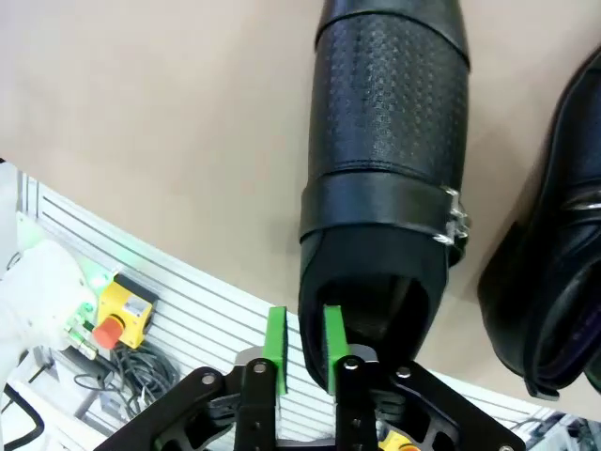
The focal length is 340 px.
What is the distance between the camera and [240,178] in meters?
0.228

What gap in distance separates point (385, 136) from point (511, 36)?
0.133 m

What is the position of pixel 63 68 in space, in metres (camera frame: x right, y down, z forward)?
(-0.195, -0.134, 0.210)

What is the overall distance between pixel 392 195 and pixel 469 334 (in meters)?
0.198

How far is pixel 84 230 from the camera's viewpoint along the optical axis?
17.83 inches

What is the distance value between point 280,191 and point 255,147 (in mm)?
34

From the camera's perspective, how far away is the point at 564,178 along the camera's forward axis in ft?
0.497

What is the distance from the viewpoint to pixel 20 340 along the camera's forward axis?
1.129 ft

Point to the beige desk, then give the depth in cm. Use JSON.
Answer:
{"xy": [142, 113], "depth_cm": 21.8}

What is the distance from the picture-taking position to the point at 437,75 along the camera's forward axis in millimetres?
123

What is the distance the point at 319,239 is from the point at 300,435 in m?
0.593

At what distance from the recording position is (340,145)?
0.423ft

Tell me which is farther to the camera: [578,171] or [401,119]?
[578,171]

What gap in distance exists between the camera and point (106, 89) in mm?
214

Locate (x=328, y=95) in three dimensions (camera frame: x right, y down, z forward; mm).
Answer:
(12, -58, 138)

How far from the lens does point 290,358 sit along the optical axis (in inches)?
19.04

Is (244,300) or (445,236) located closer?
(445,236)

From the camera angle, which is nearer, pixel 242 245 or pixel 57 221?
pixel 242 245
